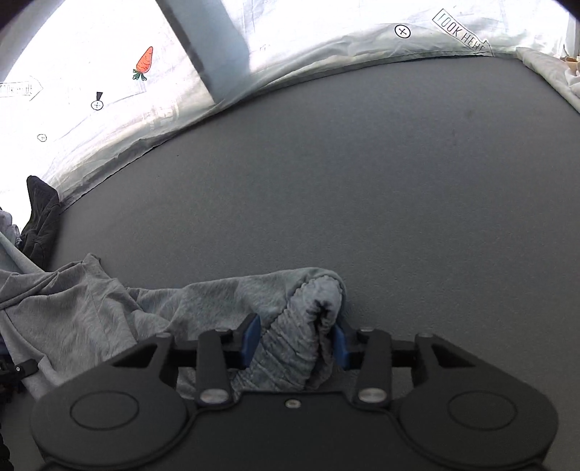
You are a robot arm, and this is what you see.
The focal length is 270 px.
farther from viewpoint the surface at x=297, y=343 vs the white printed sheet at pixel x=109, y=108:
white printed sheet at pixel x=109, y=108
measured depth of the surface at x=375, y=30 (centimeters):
32.3
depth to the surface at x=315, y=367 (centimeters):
13.4
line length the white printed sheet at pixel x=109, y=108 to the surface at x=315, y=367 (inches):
21.5
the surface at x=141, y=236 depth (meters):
0.293
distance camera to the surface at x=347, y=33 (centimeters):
32.8
